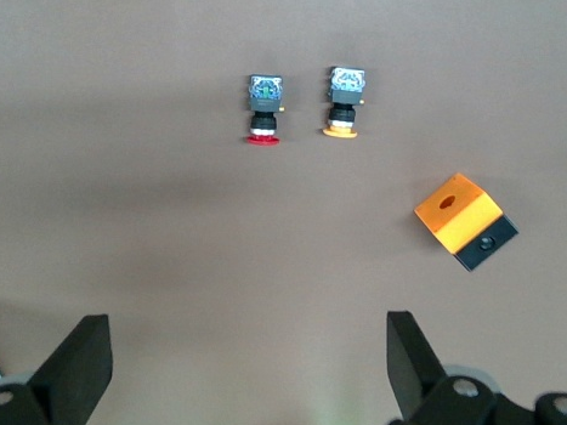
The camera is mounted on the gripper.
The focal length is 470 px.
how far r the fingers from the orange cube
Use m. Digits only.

0.401

